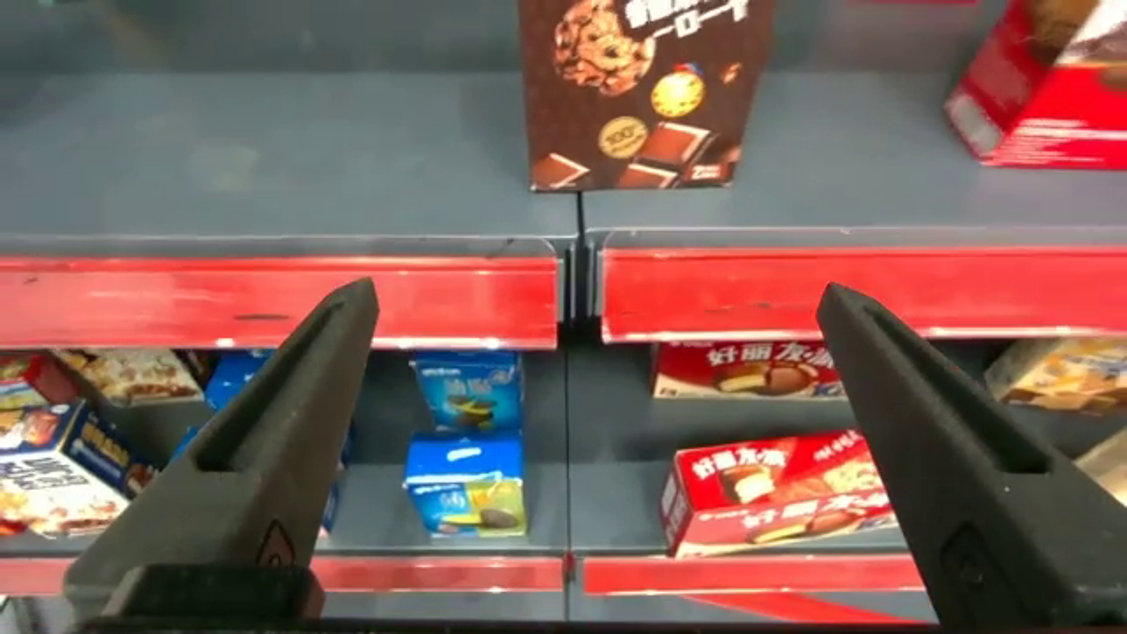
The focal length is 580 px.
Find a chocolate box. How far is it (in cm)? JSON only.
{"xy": [643, 67], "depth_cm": 21.6}
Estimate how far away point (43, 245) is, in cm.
24.4
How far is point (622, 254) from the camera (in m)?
0.242
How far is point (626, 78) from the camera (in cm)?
21.9
